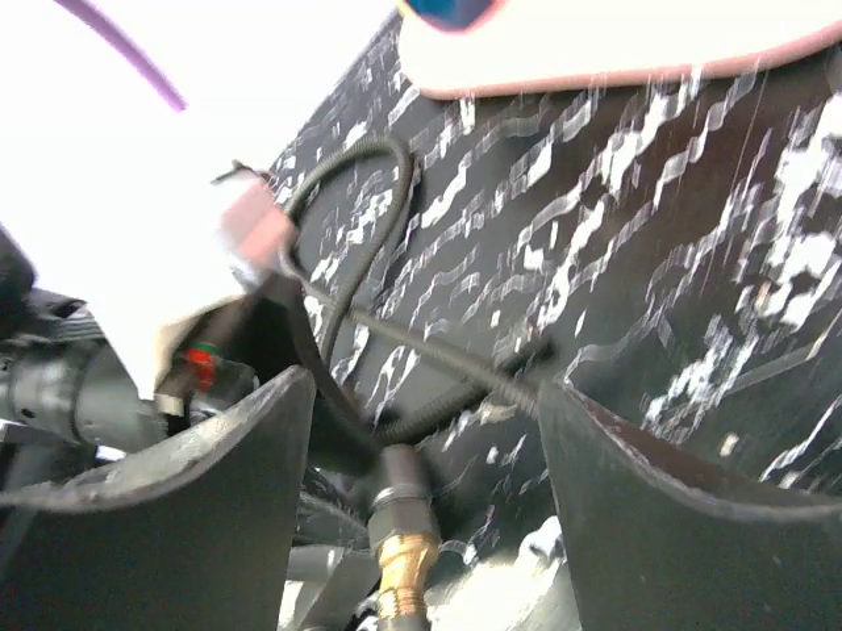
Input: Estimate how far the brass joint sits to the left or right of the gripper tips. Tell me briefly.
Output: 0.5 centimetres left or so.
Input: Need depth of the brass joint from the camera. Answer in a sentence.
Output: The depth is 20.4 centimetres.
